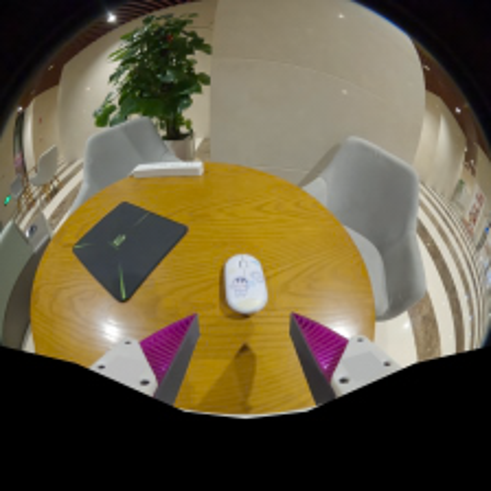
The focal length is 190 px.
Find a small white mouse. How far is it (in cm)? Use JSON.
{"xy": [246, 292], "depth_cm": 26.1}
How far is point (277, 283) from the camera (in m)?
0.304
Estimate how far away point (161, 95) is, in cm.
105.5
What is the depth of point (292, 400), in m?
0.178
